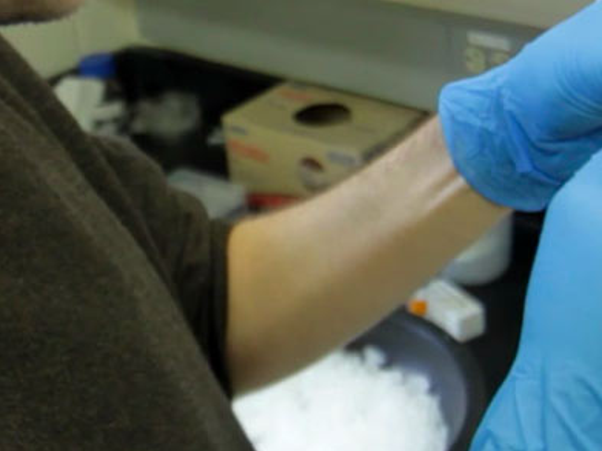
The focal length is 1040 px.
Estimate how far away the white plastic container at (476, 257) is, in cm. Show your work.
Edge pixels: (441, 277), (511, 216)
Actual span: about 11.9 cm
Span in pixels = sqrt((511 - 441)^2 + (277 - 216)^2) = 93 px
Distance = focal length * actual span / span in pixels = 1040 * 11.9 / 93 = 133.1 cm
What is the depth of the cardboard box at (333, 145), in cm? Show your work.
Edge pixels: (249, 193), (404, 105)
Actual span: about 26.0 cm
Span in pixels = sqrt((404 - 249)^2 + (193 - 105)^2) = 178 px
Distance = focal length * actual span / span in pixels = 1040 * 26.0 / 178 = 151.9 cm
